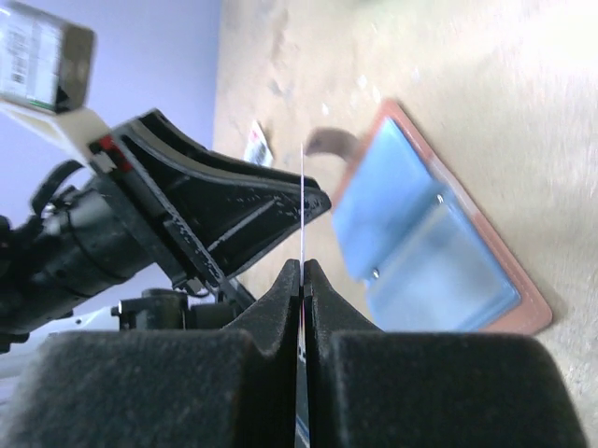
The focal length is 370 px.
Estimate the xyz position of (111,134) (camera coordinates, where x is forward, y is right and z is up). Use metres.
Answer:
(0.180, -0.096, 0.047)

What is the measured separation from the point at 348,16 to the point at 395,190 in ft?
0.54

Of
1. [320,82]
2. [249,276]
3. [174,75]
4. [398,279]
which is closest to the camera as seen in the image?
[398,279]

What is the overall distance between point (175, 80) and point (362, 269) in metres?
0.57

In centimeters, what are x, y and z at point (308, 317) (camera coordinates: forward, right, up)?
(9.1, 0.1, -2.2)

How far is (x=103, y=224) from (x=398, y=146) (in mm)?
175

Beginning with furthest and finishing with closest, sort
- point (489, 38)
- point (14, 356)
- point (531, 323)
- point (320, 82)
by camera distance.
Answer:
1. point (14, 356)
2. point (320, 82)
3. point (489, 38)
4. point (531, 323)

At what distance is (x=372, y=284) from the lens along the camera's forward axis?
246mm

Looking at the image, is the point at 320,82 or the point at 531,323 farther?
the point at 320,82

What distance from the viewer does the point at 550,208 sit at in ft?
0.51

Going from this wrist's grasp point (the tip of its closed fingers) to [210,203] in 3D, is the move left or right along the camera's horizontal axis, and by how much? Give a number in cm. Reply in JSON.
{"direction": "left", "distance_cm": 5.2}

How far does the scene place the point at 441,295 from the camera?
0.20 m

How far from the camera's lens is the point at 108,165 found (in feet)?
0.60

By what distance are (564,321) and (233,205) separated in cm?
16.9

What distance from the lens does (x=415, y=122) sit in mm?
225

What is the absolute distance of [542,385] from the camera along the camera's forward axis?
0.103ft

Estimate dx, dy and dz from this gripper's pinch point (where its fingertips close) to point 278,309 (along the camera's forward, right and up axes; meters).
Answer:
(-0.056, -0.006, -0.005)

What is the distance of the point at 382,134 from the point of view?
0.23m

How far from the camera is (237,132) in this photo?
0.54 metres

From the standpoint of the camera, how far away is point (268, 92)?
1.433 ft

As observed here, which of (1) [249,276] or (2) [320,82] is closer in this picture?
(2) [320,82]

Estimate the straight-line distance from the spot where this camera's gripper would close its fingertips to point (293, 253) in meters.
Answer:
0.23

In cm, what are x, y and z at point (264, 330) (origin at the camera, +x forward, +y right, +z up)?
(7.9, -0.9, -2.2)

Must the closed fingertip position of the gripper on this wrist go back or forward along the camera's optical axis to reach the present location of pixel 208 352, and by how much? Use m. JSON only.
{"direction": "back", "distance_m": 0.116}

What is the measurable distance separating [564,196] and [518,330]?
6.1 cm

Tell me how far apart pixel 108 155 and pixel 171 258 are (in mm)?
62

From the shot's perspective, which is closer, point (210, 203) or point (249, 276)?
point (210, 203)
